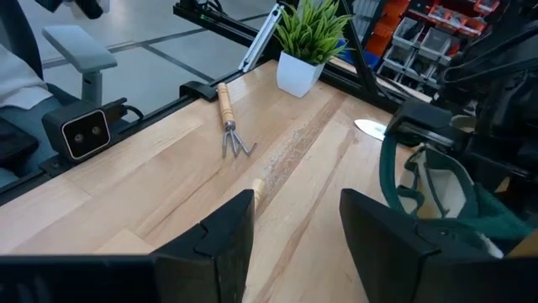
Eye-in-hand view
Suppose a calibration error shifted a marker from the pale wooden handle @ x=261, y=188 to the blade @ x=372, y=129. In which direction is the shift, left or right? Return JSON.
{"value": "right"}
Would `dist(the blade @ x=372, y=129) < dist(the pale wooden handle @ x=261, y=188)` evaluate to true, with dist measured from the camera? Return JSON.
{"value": "no"}
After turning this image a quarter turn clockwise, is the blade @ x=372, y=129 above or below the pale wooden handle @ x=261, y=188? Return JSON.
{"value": "below"}
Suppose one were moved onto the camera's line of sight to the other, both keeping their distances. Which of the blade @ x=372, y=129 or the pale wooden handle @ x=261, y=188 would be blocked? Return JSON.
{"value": "the blade"}
